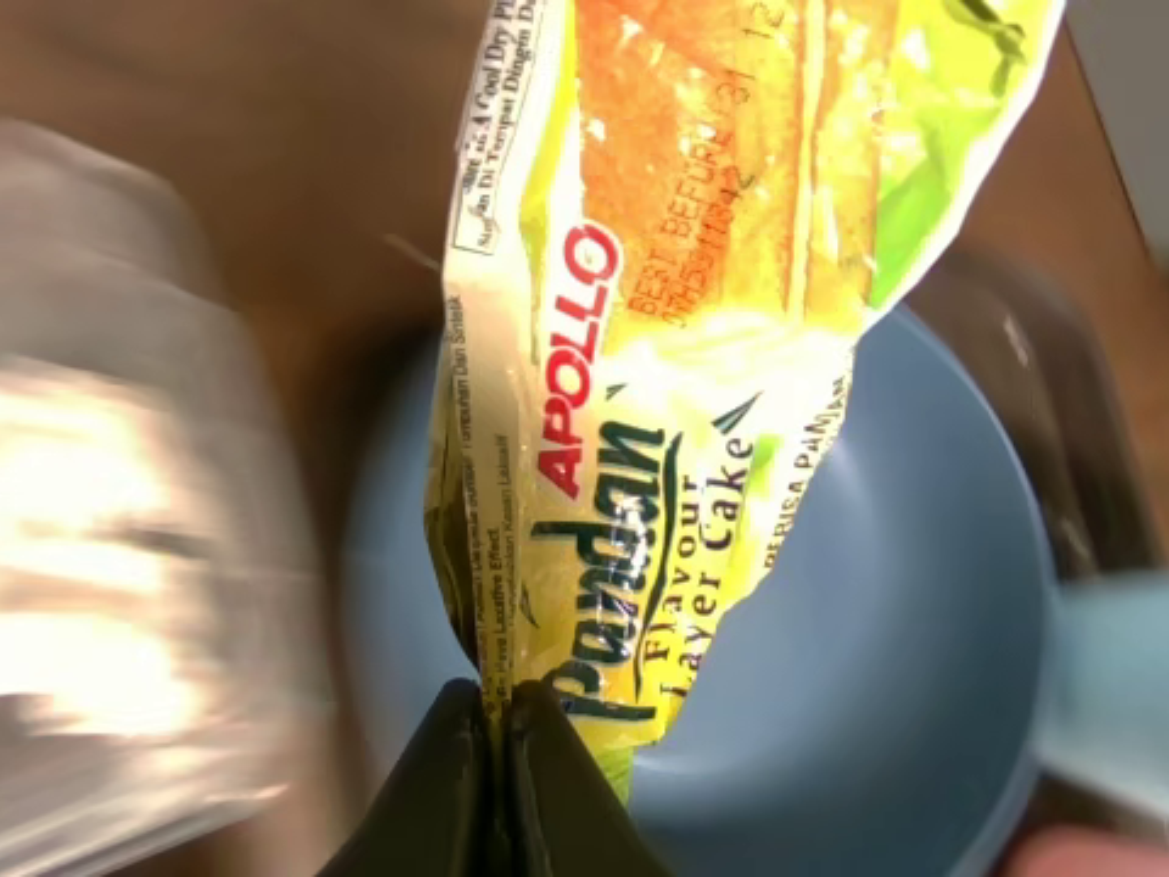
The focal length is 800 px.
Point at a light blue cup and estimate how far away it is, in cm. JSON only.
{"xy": [1150, 719], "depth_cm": 20.4}
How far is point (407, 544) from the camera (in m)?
0.249
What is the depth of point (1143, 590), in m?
0.223
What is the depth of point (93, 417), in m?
0.228
